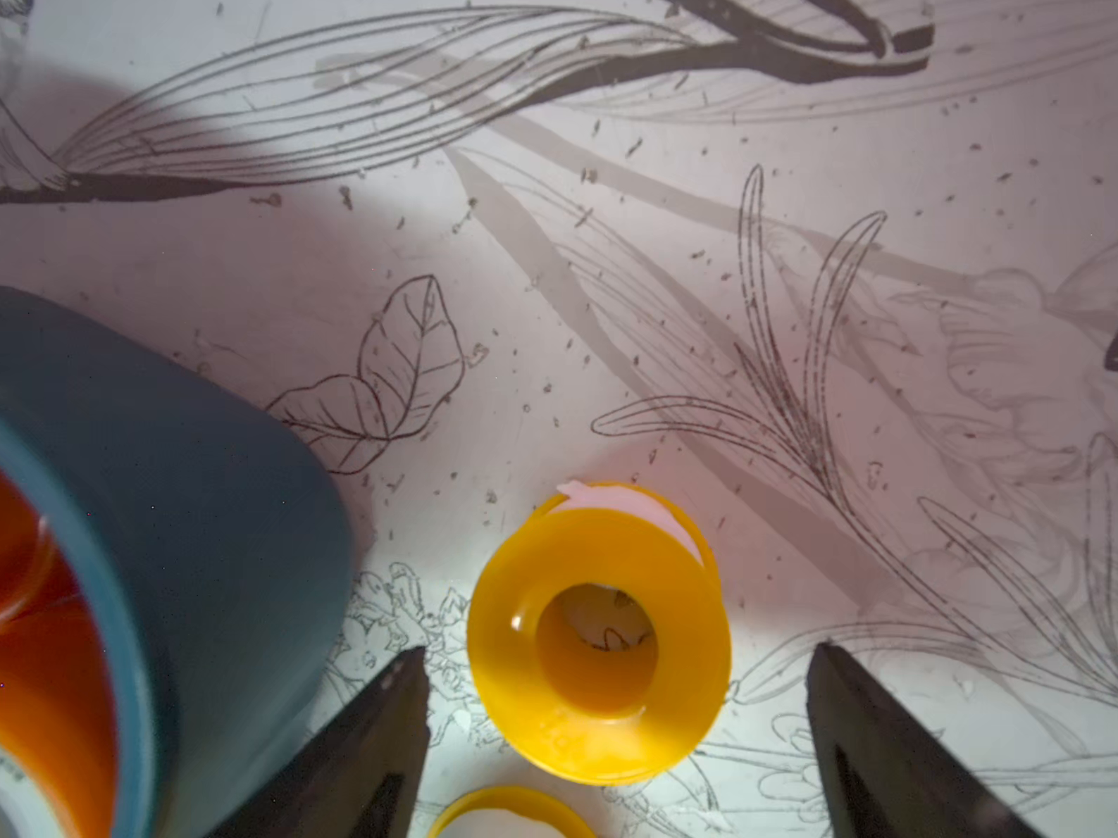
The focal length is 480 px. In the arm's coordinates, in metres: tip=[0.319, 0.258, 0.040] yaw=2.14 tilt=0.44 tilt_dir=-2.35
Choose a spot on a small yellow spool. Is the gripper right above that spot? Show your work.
Small yellow spool: pixel (604, 719)
Going straight down, the gripper lands at: (633, 611)
Error right in the image: about -0.004 m
Error up in the image: about -0.012 m
Image right, in the arm's axes = (cos(yaw), sin(yaw)) = (cos(2.14), sin(2.14)) = (-0.539, 0.842)
Image up, in the arm's axes = (-sin(yaw), cos(yaw)) = (-0.842, -0.539)
Move = error right * image right + error up * image up = -0.004 * (-0.539, 0.842) + (-0.012) * (-0.842, -0.539) = (0.012, 0.003) m
Goal = tip + move = (0.319, 0.258) + (0.012, 0.003) = (0.331, 0.261) m
Distance to move = sqrt(0.012^2 + 0.003^2) = 0.012 m
Lined up (within 0.02 m)? 0.012 < 0.02, so yes
